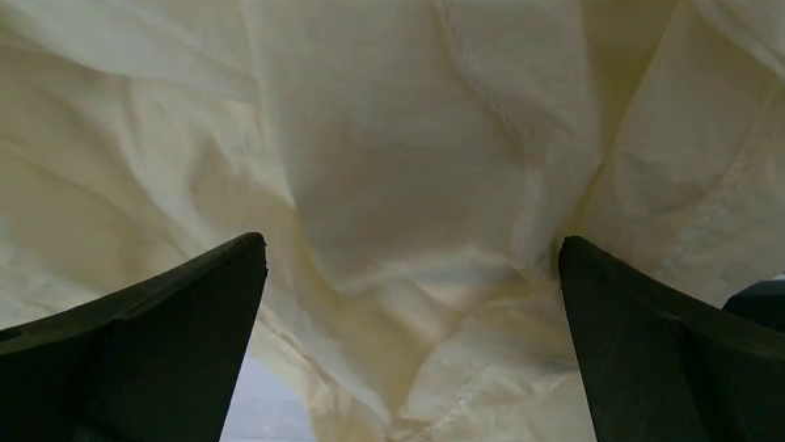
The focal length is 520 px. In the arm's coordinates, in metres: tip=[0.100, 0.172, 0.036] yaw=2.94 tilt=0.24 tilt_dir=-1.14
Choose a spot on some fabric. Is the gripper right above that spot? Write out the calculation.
Fabric: at (417, 76)
Spot straight below the gripper: (410, 247)
Gap right in the image ≈ 0.002 m
Gap up in the image ≈ 0.050 m
Image right, in the arm's axes = (cos(yaw), sin(yaw)) = (cos(2.94), sin(2.94)) = (-0.980, 0.200)
Image up, in the arm's axes = (-sin(yaw), cos(yaw)) = (-0.200, -0.980)
Move = gap right · image right + gap up · image up = 0.002 · (-0.980, 0.200) + 0.050 · (-0.200, -0.980) = (-0.012, -0.049) m
Goal = tip + move = (0.100, 0.172) + (-0.012, -0.049) = (0.088, 0.123) m
Distance to move = √((-0.012)² + (-0.049)²) = 0.050 m
Lined up (within 0.02 m)? 0.050 ≥ 0.02, so no
